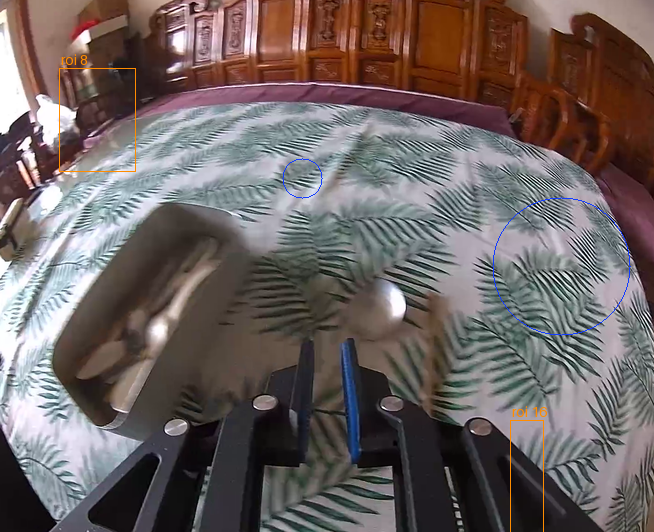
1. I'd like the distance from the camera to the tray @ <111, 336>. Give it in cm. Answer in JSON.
{"value_cm": 22.1}
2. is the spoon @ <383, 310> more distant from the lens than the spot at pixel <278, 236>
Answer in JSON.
{"value": false}
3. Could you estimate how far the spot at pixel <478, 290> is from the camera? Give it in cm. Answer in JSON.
{"value_cm": 23.9}
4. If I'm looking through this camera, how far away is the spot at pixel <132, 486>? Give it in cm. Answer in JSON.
{"value_cm": 4.0}
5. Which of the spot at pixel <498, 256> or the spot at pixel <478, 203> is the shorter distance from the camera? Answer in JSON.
{"value": "spot at pixel <498, 256>"}
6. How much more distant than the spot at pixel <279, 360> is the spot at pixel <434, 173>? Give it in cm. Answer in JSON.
{"value_cm": 15.0}
